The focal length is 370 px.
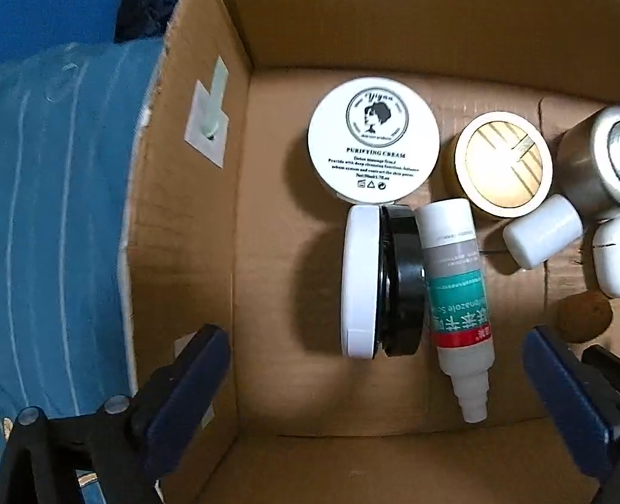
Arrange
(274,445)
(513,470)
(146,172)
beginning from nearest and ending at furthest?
1. (146,172)
2. (513,470)
3. (274,445)

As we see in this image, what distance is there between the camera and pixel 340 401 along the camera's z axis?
8.49 inches

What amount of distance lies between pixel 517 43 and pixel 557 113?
7.6cm

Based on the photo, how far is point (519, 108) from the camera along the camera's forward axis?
0.677ft

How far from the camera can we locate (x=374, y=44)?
189 millimetres

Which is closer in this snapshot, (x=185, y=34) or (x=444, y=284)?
(x=185, y=34)

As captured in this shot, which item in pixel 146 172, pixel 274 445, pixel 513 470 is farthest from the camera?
pixel 274 445

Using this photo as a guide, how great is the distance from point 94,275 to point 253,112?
0.162m

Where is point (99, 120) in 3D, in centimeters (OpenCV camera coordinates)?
(-16.4, -9.2, 22.8)

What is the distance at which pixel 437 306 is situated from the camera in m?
0.190

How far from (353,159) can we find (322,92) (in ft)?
0.233

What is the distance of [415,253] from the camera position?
150mm

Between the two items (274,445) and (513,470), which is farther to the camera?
(274,445)

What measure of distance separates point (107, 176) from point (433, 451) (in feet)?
0.915

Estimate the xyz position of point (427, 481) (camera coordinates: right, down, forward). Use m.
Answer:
(0.054, 0.121, 0.154)

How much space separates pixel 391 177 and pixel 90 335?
0.776 feet

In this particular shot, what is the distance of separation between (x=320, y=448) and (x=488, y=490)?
0.103 metres

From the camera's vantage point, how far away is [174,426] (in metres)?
0.079

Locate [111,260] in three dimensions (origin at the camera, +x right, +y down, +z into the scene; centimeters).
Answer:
(-14.1, 0.9, 22.9)

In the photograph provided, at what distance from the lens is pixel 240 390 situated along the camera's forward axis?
0.221 meters

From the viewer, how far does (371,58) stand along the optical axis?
0.203m

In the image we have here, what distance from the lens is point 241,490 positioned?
0.156 m

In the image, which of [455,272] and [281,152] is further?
[281,152]
